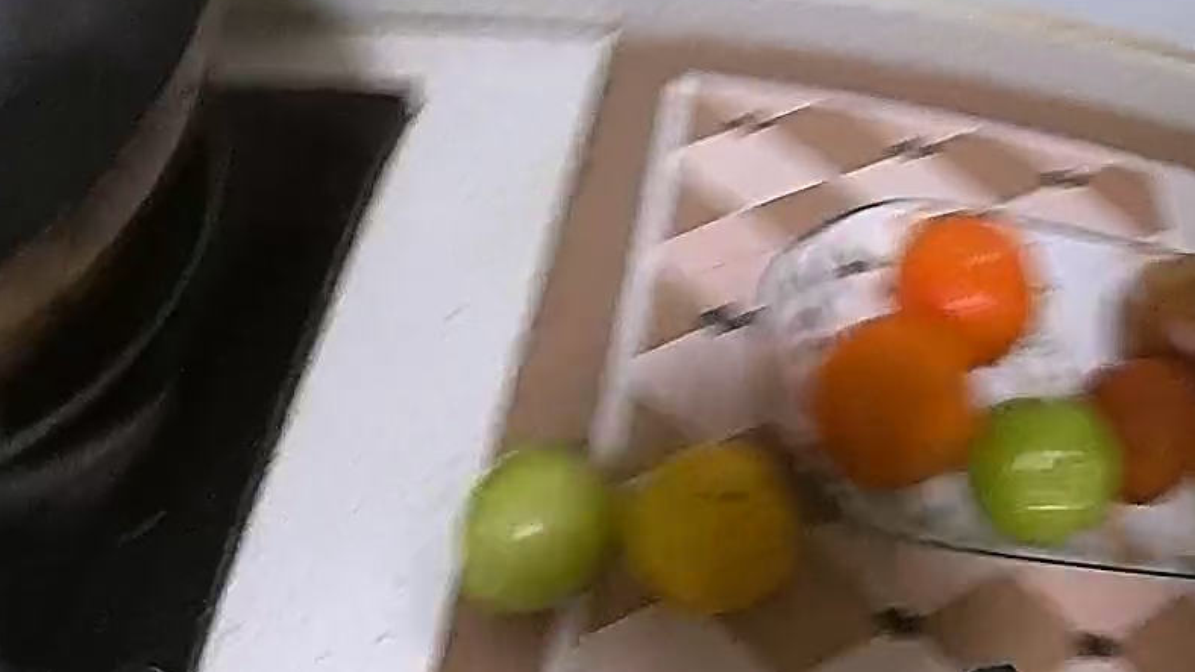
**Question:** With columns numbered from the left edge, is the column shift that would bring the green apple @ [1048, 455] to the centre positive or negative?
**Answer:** Negative.

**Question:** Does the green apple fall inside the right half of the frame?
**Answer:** Yes.

